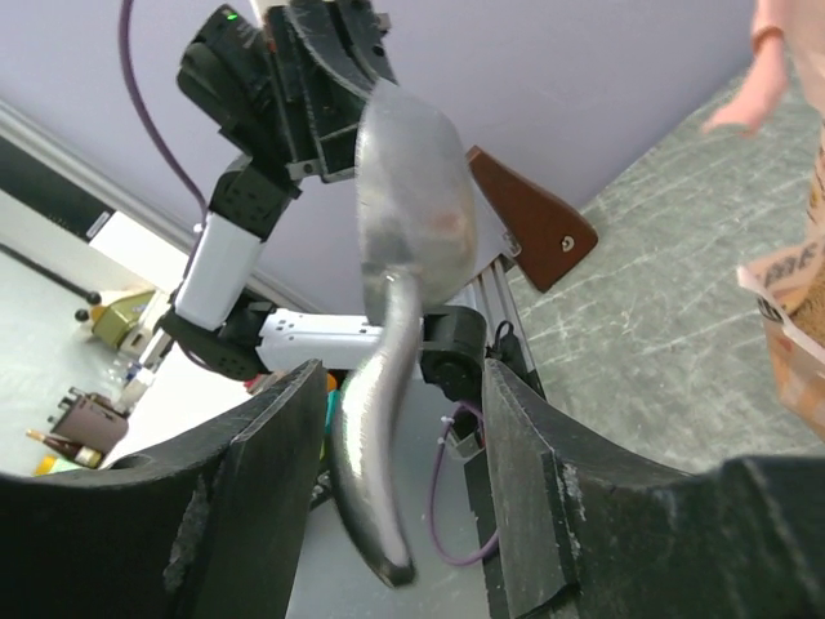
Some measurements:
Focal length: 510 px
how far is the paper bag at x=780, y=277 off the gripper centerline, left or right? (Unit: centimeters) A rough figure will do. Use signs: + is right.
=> 19
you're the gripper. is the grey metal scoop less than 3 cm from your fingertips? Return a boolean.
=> False
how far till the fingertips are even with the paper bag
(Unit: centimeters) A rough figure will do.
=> 9
